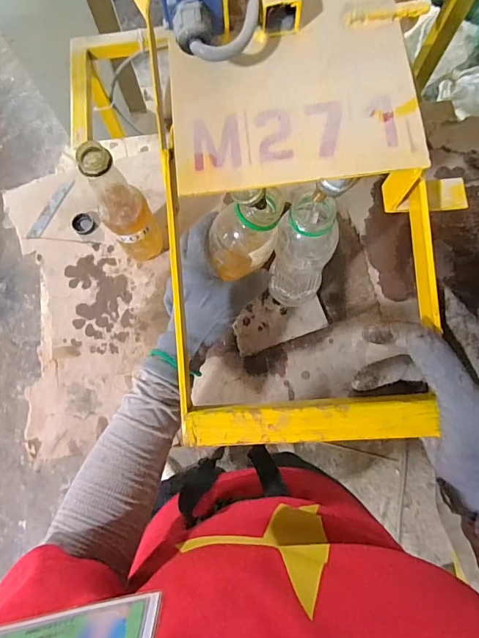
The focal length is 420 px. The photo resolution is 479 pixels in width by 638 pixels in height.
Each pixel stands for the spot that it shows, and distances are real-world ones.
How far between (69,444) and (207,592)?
0.327 meters

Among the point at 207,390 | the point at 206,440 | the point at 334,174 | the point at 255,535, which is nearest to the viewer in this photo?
the point at 334,174

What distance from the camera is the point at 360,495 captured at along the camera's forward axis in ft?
4.046

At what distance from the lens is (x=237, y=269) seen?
39.0 cm

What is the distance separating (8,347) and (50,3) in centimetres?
99.6

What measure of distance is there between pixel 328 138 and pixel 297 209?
0.099 m

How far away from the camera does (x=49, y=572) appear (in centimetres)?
28.9

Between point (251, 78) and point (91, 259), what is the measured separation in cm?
37.1

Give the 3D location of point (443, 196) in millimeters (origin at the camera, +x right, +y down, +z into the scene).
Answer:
(153, -94, 322)

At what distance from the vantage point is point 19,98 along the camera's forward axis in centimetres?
148.6

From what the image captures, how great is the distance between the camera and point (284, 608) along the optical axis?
0.756ft

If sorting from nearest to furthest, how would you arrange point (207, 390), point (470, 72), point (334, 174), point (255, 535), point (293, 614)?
point (293, 614), point (334, 174), point (255, 535), point (207, 390), point (470, 72)

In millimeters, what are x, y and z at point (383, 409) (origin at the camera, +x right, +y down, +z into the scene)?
(96, 60, 292)

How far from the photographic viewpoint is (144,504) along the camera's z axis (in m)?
0.360

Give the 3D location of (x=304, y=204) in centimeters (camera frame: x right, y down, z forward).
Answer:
(5.5, -10.1, 36.2)

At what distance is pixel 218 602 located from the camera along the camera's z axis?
23.1 centimetres

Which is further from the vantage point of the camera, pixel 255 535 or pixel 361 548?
pixel 255 535

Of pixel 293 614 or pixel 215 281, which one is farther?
pixel 215 281

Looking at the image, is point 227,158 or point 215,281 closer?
point 227,158

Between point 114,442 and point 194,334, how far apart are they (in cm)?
11.4

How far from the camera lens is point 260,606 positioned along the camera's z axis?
0.755 ft

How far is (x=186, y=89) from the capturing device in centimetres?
27.6

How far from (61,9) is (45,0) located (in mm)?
31
